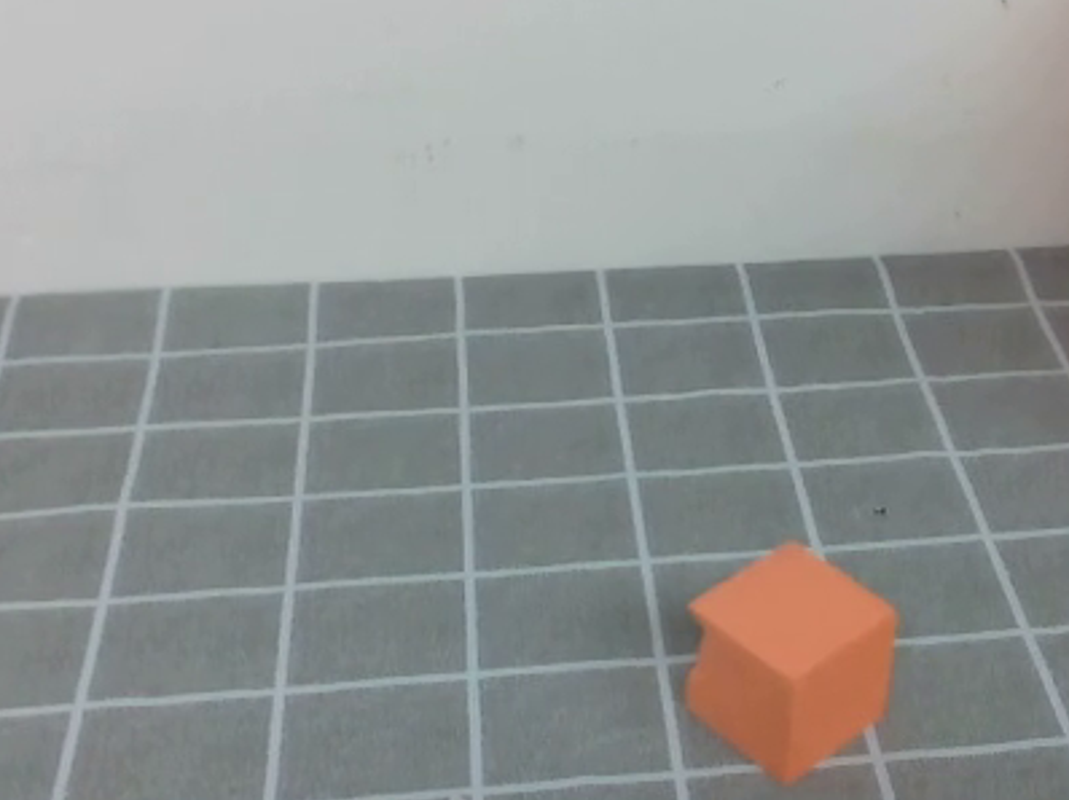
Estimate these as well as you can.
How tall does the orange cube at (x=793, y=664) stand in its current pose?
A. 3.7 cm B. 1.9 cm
A.
